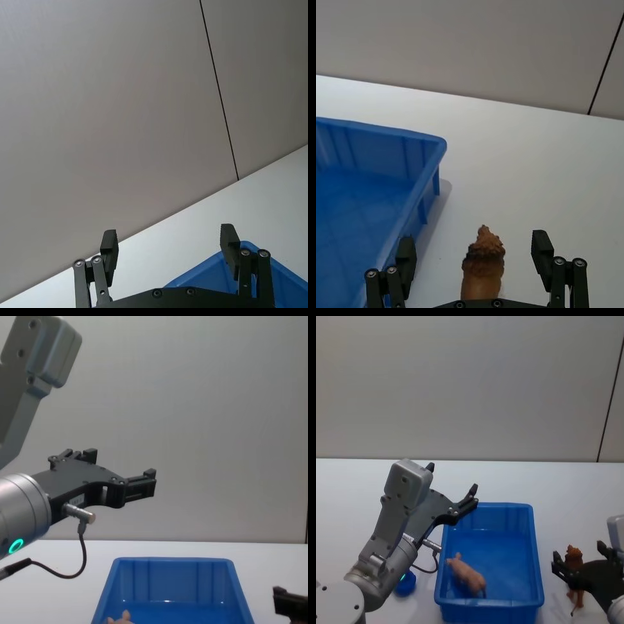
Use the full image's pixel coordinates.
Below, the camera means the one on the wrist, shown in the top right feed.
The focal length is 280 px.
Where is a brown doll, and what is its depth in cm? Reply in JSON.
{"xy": [482, 269], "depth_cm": 21.4}
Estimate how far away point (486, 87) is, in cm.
53.1
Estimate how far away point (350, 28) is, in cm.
51.3
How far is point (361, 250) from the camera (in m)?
0.281
